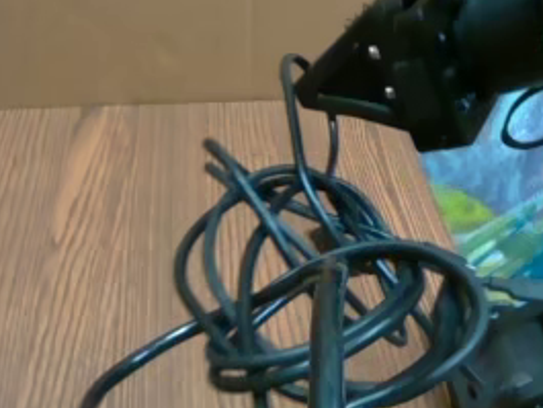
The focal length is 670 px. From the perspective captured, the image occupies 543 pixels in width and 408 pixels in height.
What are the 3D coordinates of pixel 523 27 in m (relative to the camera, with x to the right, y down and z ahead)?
(0.103, -0.072, 0.266)

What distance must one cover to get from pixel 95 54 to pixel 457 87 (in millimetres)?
665

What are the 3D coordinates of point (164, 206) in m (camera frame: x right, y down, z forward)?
(-0.117, 0.003, 0.763)

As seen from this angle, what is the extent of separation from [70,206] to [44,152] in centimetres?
11.1

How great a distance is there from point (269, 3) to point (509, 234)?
63.0cm

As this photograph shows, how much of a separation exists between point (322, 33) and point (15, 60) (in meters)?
0.383

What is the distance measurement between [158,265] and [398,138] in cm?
36.2

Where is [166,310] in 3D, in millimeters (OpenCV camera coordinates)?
(-98, 103, 650)

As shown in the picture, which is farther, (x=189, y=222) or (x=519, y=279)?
(x=189, y=222)

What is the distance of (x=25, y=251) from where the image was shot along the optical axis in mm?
710

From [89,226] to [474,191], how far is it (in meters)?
0.649

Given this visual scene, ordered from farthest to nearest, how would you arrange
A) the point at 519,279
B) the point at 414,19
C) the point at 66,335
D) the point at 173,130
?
the point at 173,130 > the point at 66,335 > the point at 519,279 > the point at 414,19

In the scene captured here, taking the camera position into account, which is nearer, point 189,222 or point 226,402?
point 226,402

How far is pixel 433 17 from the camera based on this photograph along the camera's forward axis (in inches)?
10.80

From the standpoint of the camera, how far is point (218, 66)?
0.885 m

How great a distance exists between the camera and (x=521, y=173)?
3.542 feet

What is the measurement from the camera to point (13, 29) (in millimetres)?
834

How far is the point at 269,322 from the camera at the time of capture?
2.082 feet

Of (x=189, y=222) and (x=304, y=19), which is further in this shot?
(x=304, y=19)

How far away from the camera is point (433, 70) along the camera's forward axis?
0.272m

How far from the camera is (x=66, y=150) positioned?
84.1 cm

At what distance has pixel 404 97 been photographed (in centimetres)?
28.6

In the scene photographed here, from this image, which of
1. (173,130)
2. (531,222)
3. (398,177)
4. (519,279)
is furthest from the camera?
(531,222)
